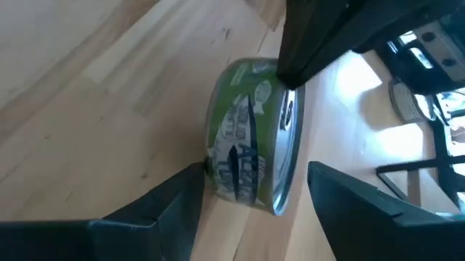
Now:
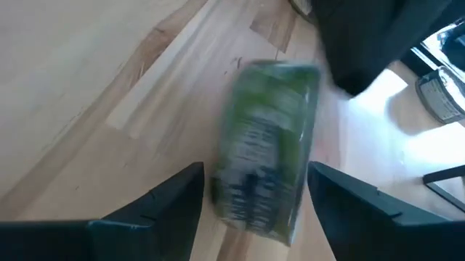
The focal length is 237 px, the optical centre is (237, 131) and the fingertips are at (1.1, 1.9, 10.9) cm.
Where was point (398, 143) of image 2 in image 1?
[362, 136]
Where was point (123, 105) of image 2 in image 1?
[104, 58]
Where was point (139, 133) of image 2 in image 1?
[118, 88]
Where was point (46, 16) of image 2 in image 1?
out of view
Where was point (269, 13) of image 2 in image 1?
out of view
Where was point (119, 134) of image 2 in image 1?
[97, 88]
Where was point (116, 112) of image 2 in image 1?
[96, 63]
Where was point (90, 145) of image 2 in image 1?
[65, 95]
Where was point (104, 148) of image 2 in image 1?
[81, 100]
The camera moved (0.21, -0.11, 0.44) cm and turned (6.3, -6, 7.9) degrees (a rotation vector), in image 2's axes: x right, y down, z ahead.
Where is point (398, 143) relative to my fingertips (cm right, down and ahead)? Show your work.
In image 1: (362, 136)
Lens distortion: small
Without the rotation = (362, 136) rotated by (-6.3, 6, -7.9) degrees = (398, 143)
Disparity in x = 398 - 398 = 0 px, too small to triangulate
Depth ≈ 26.6 cm
Right of the camera ≈ 18.3 cm
Down from the camera ≈ 1.5 cm
From the fingertips = (right, down, depth) - fingertips = (18.3, 1.5, 26.6) - (1.1, 1.9, 10.9) = (17.2, -0.4, 15.7) cm
If I closed now, would that point be between the fingertips? no
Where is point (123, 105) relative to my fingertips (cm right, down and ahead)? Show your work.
In image 1: (104, 58)
Lens distortion: small
Without the rotation = (104, 58) rotated by (-6.3, 6, -7.9) degrees = (131, 104)
Disparity in x = 131 - 123 = 8 px, too small to triangulate
Depth ≈ 13.6 cm
Right of the camera = (x - centre x) × depth / focal length = (123 - 237) × 13.6 / 237 = -6.5 cm
Down from the camera = (y - centre y) × depth / focal length = (105 - 131) × 13.6 / 237 = -1.5 cm
From the fingertips = (right, down, depth) - fingertips = (-6.5, -1.5, 13.6) - (1.1, 1.9, 10.9) = (-7.6, -3.4, 2.7) cm
If I closed now, would that point be between the fingertips? no
